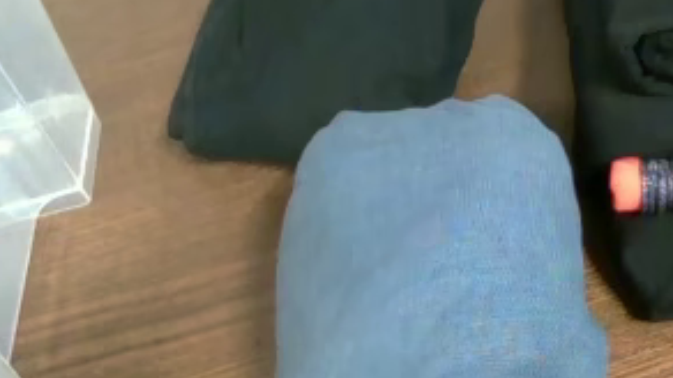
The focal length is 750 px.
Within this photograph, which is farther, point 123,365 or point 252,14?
point 252,14

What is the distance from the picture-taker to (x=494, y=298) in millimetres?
187

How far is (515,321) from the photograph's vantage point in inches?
7.21

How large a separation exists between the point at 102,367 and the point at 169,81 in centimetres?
15.9

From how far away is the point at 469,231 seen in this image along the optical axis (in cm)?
19.8

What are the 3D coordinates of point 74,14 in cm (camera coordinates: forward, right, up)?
(45.4, -14.6, 9.9)

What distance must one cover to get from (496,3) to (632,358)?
0.688 feet

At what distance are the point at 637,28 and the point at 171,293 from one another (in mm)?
198

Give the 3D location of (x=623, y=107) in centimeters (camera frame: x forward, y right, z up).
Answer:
(24.6, 9.9, 2.8)

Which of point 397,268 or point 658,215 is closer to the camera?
point 397,268

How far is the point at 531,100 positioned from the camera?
32.3cm

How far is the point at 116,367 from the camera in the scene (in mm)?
281

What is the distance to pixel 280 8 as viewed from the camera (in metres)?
0.311

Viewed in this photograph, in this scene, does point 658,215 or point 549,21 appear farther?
point 549,21

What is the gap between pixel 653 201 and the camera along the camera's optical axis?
0.751ft

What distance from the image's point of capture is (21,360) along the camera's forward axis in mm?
292

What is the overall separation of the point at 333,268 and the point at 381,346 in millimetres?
30
